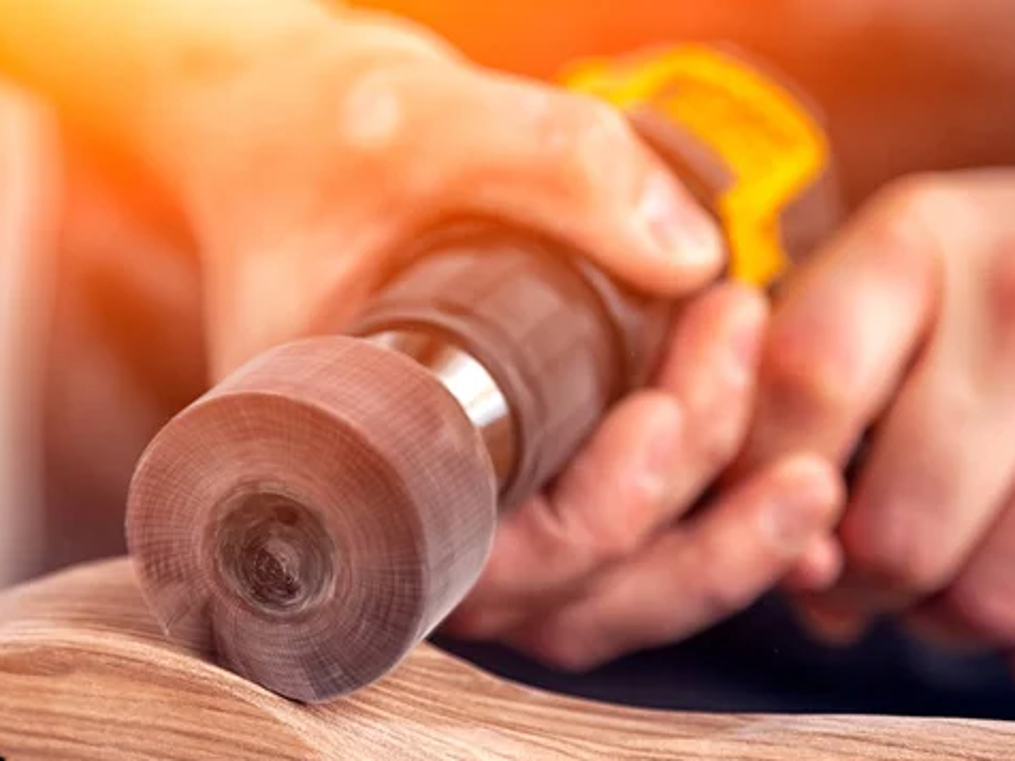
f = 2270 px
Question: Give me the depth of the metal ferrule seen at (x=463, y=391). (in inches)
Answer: 15.5

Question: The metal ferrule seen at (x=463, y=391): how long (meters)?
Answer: 0.030

